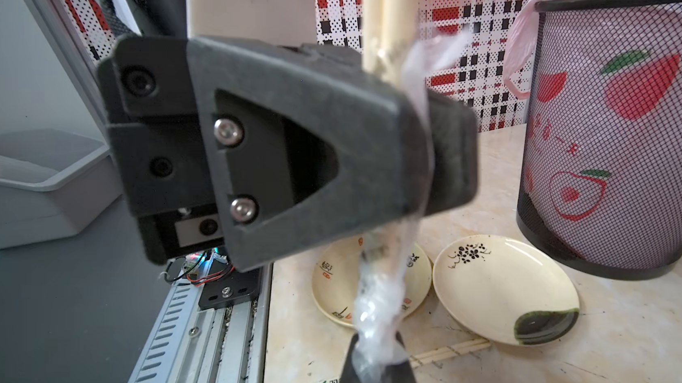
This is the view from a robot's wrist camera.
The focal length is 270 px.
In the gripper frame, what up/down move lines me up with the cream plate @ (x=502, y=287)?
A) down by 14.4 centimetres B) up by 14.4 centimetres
A)

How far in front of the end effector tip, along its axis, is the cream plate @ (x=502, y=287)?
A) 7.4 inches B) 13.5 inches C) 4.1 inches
A)

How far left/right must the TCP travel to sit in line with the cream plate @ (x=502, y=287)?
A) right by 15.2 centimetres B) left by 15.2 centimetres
A)

